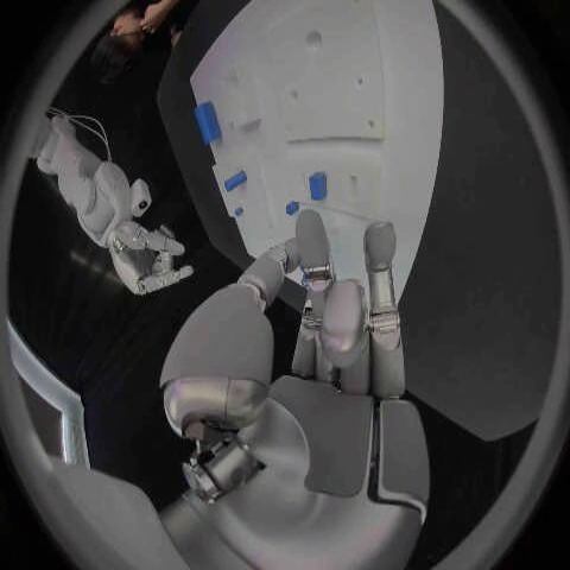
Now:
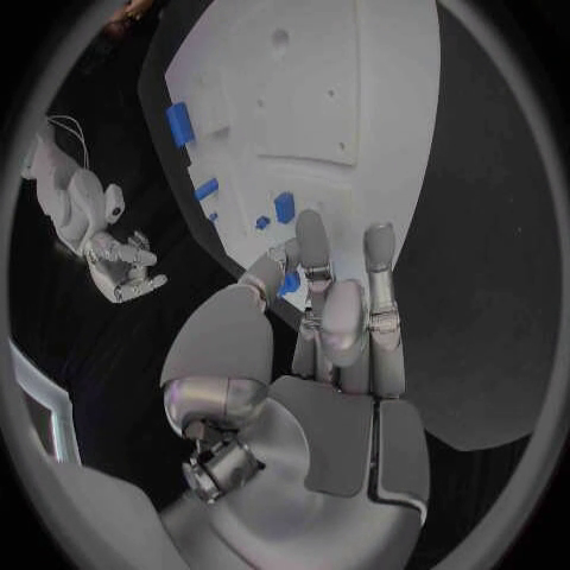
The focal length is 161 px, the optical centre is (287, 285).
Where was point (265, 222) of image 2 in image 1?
[295, 207]
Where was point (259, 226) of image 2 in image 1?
[289, 211]
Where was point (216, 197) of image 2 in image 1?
[244, 189]
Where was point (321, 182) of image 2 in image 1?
[352, 159]
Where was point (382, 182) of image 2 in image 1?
[407, 153]
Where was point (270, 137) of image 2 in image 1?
[303, 122]
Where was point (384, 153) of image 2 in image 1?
[406, 128]
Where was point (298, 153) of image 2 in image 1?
[331, 134]
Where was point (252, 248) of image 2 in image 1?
[279, 240]
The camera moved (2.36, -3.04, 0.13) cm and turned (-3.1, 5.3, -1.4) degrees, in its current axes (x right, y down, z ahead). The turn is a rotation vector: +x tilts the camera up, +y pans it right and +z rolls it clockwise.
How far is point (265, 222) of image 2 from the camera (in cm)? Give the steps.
Match in image 1: (295, 207)
Lens distortion: too large to triangulate
Estimated depth ≈ 20.5 cm
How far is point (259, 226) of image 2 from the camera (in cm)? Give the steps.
Match in image 1: (289, 211)
Lens distortion: too large to triangulate
Estimated depth ≈ 20.8 cm
